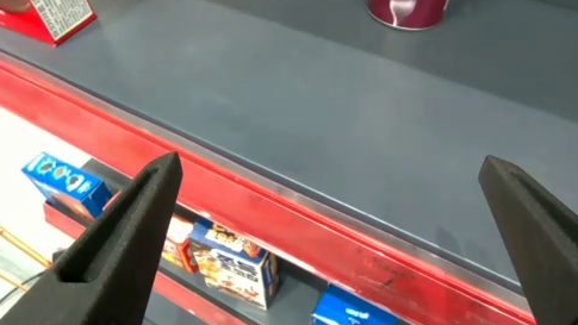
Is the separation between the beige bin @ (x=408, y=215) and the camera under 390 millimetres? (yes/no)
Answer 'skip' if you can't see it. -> skip
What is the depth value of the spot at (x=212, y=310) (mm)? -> Approximately 597 millimetres
